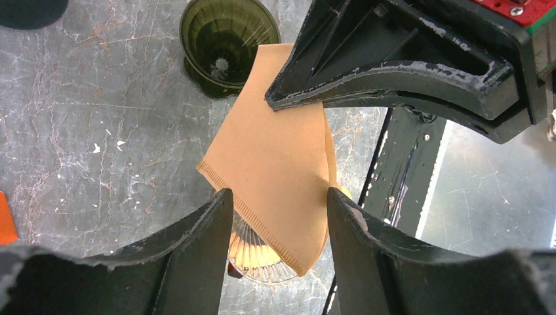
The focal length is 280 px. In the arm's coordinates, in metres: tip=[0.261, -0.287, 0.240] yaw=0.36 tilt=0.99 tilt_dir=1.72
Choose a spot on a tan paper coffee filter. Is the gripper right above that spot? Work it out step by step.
Tan paper coffee filter: pixel (269, 160)
Where the gripper would land: (268, 192)
Error right in the image ≈ 0.001 m
Error up in the image ≈ 0.020 m
Image right, in the arm's axes = (cos(yaw), sin(yaw)) = (cos(0.36), sin(0.36)) = (0.936, 0.352)
Image up, in the arm's axes = (-sin(yaw), cos(yaw)) = (-0.352, 0.936)
Move = error right * image right + error up * image up = 0.001 * (0.936, 0.352) + 0.020 * (-0.352, 0.936) = (-0.006, 0.019) m
Target = tip + move = (0.261, -0.287) + (-0.006, 0.019) = (0.255, -0.268) m
Length of the move = sqrt((-0.006)^2 + 0.019^2) = 0.01992 m
Lined up (within 0.02 m)? 0.01992 < 0.02, so yes
